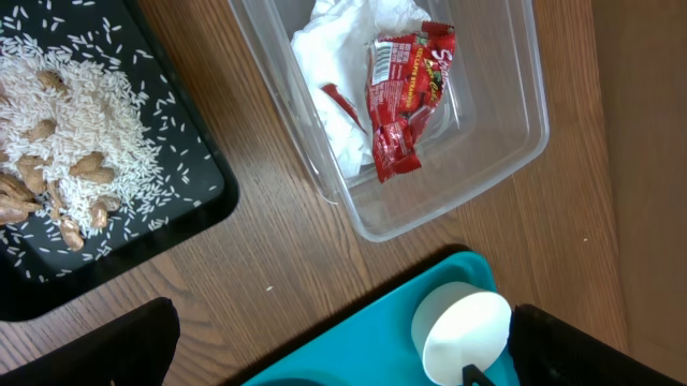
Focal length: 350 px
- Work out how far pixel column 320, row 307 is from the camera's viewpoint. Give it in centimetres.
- 36.6 cm
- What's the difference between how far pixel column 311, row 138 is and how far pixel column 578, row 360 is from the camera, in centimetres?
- 24.1 cm
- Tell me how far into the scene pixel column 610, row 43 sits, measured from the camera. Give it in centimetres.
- 41.8 cm
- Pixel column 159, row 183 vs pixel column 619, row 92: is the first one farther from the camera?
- nope
